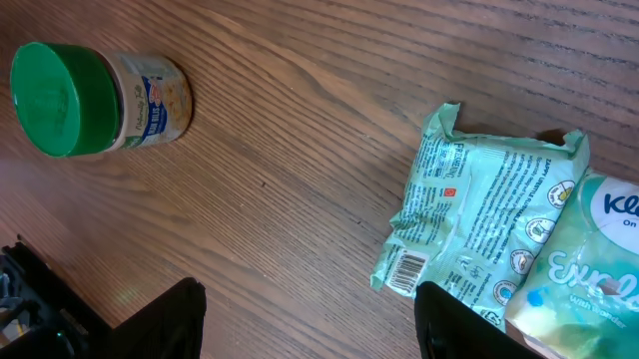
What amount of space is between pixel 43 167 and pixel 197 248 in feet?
0.75

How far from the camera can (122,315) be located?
36.0 cm

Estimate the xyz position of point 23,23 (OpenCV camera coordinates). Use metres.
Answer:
(-0.288, -0.153, 0.317)

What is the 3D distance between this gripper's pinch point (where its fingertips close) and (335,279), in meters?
0.14

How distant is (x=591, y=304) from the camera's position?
124mm

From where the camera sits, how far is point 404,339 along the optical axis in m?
0.22

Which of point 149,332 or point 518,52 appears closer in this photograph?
point 149,332

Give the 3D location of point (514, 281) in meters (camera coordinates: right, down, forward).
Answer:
(0.095, 0.049, 0.153)

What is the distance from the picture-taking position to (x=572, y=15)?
146 millimetres

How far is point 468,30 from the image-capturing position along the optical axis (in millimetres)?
164

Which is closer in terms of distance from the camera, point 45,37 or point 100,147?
point 100,147

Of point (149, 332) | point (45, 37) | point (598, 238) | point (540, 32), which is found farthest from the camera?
point (45, 37)

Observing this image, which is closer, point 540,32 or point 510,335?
point 540,32

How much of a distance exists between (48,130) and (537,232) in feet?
0.88

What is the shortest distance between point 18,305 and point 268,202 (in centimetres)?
38.9

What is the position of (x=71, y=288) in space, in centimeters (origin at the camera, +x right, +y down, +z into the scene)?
(-30.2, 13.6, 39.5)

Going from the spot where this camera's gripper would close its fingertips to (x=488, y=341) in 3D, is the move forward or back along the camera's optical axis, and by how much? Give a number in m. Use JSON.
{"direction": "back", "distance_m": 0.035}

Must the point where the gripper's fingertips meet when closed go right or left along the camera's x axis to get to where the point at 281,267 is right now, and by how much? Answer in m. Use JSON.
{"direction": "left", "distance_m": 0.027}

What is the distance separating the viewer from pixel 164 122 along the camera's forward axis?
0.23m

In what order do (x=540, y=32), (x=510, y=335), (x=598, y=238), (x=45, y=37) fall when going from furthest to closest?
(x=45, y=37)
(x=510, y=335)
(x=540, y=32)
(x=598, y=238)

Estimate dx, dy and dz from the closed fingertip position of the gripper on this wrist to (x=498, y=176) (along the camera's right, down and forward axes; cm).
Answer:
(8.0, -3.6, 4.7)

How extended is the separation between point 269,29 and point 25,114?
0.16 metres

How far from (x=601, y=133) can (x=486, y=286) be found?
9.1cm

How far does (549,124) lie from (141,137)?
0.788 feet

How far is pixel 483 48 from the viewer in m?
0.16

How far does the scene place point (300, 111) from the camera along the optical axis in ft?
0.70

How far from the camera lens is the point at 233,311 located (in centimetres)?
28.3
